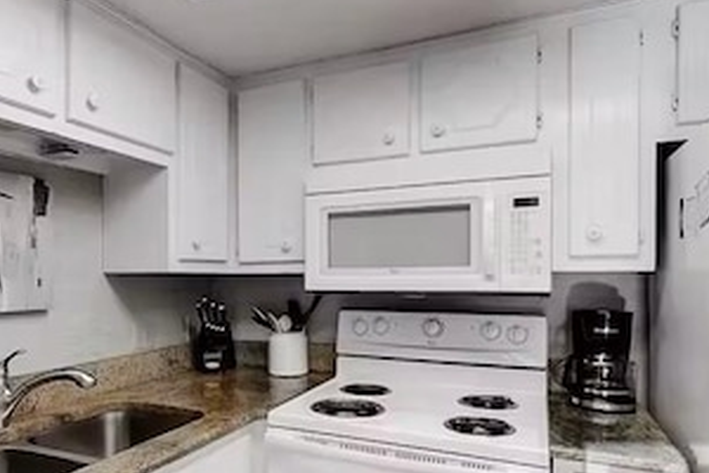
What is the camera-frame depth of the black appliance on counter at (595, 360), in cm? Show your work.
Opposite edges: (600, 307), (600, 413)
Real span parallel to the image plane: about 34.6 cm
Span in pixels = 413 - 307 = 106 px
Focal length: about 550 px
Depth = focal length * real span / span in pixels = 550 * 34.6 / 106 = 179.5 cm
